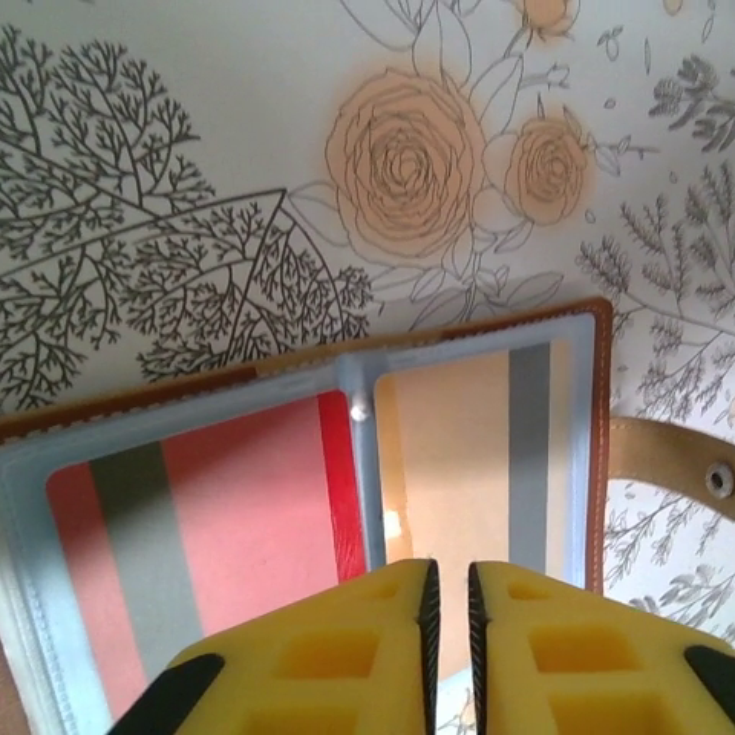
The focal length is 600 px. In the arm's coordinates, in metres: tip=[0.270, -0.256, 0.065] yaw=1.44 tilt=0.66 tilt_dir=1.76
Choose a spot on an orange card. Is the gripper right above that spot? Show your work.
Orange card: at (454, 461)
Where the gripper would land: (338, 493)
Offset right in the picture ≈ 0.029 m
Offset up in the picture ≈ 0.000 m
Picture right, in the arm's axes = (cos(yaw), sin(yaw)) = (cos(1.44), sin(1.44)) = (0.130, 0.991)
Picture up, in the arm's axes = (-sin(yaw), cos(yaw)) = (-0.991, 0.130)
Move = offset right × picture right + offset up × picture up = 0.029 × (0.130, 0.991) + 0.000 × (-0.991, 0.130) = (0.004, 0.029) m
New position = tip + move = (0.270, -0.256) + (0.004, 0.029) = (0.274, -0.227) m
Length of the move = √(0.004² + 0.029²) = 0.029 m
Lined up (within 0.02 m)? 0.029 ≥ 0.02, so no
